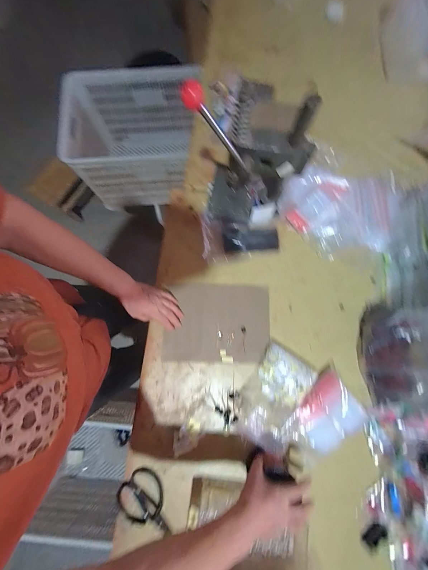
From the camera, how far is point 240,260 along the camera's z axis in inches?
23.61

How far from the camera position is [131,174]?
891 millimetres

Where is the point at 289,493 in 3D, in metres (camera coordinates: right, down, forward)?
(0.143, 0.390, 0.385)

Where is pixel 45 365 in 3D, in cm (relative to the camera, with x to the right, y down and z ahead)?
(-19.9, 9.5, 25.1)

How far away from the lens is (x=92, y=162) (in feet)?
2.610

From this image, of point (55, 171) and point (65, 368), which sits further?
point (55, 171)

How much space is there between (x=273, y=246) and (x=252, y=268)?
8.8 centimetres

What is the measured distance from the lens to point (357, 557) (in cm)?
43.4

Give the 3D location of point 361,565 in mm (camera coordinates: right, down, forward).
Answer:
(313, 592, 429)

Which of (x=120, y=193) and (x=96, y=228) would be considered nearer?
(x=120, y=193)

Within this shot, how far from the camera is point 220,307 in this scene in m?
0.588

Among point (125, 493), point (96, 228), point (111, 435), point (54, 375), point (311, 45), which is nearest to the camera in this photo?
point (54, 375)

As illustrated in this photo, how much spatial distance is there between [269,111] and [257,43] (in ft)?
1.336

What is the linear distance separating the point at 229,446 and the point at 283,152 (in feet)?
2.223

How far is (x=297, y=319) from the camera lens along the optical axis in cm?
57.7

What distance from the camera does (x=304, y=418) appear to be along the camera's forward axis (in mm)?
486

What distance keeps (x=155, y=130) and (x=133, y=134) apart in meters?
0.120

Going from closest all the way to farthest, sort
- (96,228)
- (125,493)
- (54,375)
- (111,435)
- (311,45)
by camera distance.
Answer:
(54,375)
(125,493)
(311,45)
(111,435)
(96,228)

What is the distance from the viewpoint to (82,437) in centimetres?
109.5

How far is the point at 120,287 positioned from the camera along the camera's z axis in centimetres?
46.4

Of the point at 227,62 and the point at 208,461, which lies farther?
the point at 227,62

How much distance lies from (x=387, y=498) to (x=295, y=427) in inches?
8.89

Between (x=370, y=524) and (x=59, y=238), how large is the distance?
86.4cm
